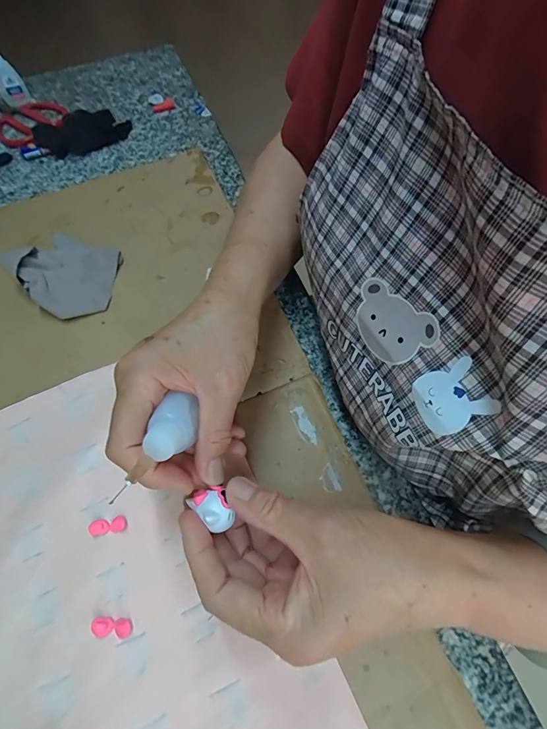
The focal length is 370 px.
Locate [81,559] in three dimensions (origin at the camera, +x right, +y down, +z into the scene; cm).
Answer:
(-12.6, 12.8, 24.4)

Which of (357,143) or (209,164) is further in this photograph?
(209,164)

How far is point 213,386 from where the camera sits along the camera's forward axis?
0.203 m

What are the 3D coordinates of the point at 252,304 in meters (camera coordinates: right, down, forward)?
(-0.013, -0.037, 0.230)

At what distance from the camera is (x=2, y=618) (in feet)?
0.754

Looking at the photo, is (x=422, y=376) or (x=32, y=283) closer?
(x=422, y=376)

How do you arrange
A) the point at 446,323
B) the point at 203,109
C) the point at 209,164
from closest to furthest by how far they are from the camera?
the point at 446,323 → the point at 209,164 → the point at 203,109

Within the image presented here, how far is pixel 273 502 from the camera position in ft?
0.615

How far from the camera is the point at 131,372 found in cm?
18.7

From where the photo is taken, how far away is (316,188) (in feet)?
0.782

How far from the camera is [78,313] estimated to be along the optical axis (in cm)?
33.5

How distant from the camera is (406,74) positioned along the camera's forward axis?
0.175 meters

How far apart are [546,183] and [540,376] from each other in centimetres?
7.2

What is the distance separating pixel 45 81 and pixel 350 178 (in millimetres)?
631

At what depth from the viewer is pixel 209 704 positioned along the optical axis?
0.205 meters

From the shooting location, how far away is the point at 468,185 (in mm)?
147

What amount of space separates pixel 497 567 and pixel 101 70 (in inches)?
30.64

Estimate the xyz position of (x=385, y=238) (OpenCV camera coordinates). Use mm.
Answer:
(61, -68, 199)

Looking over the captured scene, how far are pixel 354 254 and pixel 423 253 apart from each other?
0.044 m

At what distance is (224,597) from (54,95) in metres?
0.715

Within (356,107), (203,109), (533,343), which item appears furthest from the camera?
(203,109)

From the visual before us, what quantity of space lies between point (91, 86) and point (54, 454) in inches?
22.81

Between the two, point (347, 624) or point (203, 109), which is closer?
point (347, 624)
